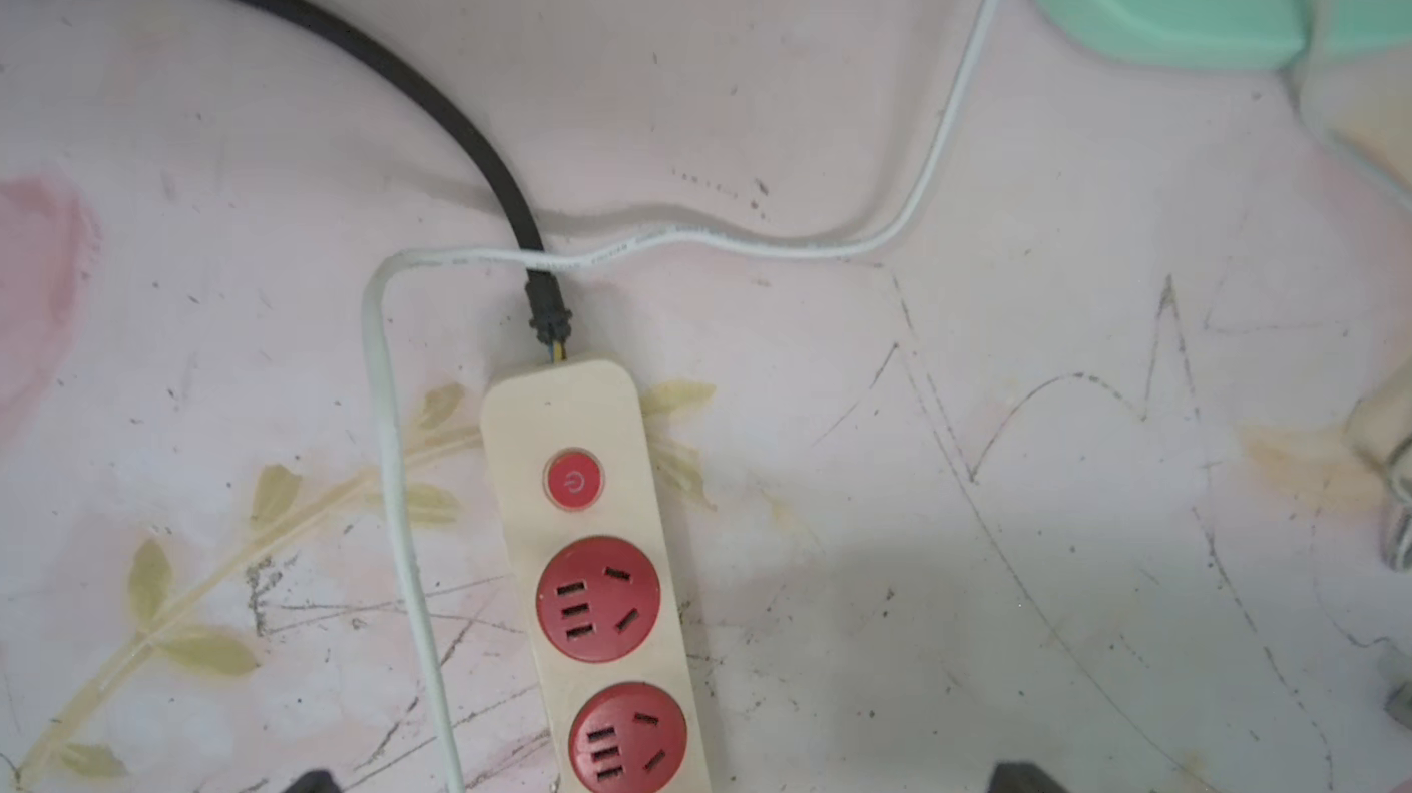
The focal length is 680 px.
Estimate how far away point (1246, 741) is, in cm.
28.4
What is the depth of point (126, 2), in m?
0.19
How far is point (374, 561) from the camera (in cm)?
22.3
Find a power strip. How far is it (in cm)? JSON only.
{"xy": [564, 438], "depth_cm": 19.9}
